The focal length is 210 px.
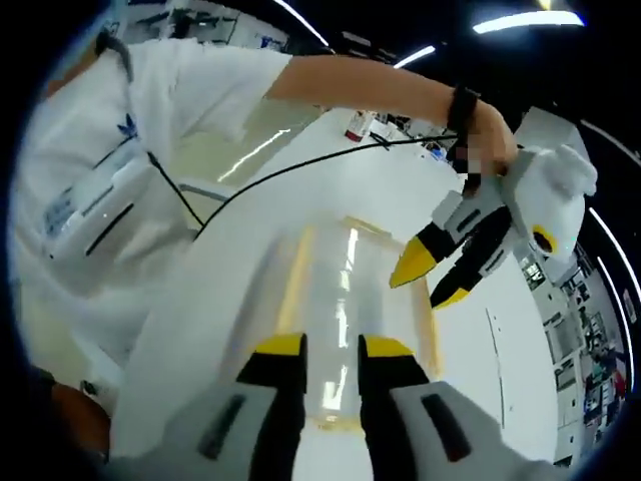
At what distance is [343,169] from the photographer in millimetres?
516

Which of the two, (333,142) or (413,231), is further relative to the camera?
(333,142)

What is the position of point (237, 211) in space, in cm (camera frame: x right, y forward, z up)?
(-13.5, 28.1, 4.6)

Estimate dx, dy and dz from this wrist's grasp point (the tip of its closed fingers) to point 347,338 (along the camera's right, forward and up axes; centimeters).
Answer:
(0.7, 9.5, -5.3)

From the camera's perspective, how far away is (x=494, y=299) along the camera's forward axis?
0.430 m

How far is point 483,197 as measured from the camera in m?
0.133

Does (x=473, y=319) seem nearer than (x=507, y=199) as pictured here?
No

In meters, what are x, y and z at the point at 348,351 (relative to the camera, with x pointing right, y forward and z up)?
(0.018, 0.212, -0.120)

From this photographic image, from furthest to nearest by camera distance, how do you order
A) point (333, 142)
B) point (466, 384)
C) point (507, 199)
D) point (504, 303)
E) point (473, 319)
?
point (333, 142) → point (504, 303) → point (473, 319) → point (466, 384) → point (507, 199)

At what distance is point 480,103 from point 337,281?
27.0 cm

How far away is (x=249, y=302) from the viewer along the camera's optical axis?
0.205m

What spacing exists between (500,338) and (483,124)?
465mm

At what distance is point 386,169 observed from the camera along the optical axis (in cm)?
66.8

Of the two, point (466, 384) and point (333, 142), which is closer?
point (466, 384)

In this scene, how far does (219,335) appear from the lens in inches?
6.61

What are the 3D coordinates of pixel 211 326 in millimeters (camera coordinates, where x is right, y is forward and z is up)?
(-116, 170, -81)

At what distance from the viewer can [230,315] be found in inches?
7.34

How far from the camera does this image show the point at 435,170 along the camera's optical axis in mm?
1099

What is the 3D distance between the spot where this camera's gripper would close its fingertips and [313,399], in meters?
0.105

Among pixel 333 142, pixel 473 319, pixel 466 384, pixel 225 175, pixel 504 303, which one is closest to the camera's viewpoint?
pixel 466 384

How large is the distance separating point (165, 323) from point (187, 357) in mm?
40

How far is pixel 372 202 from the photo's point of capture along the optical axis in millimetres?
459

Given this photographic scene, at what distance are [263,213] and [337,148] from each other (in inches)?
16.48

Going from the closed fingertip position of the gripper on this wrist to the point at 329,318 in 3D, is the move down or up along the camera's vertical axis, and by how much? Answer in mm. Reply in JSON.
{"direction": "down", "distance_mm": 31}

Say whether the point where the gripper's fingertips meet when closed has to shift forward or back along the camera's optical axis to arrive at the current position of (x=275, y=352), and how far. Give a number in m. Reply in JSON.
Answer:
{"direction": "back", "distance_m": 0.045}

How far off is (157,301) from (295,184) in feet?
1.006

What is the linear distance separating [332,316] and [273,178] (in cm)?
26.9
